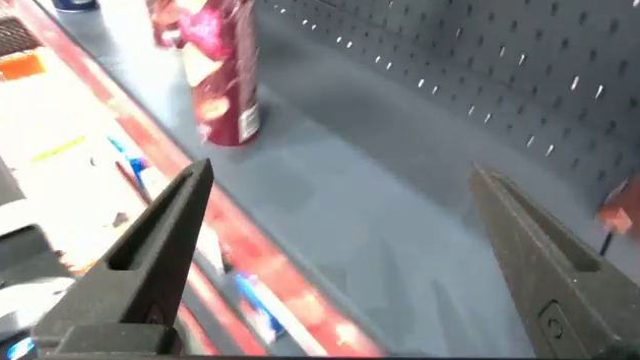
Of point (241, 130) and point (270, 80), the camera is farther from point (270, 80).
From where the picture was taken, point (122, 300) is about 6.8 cm away.
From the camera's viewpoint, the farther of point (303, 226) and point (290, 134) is point (290, 134).
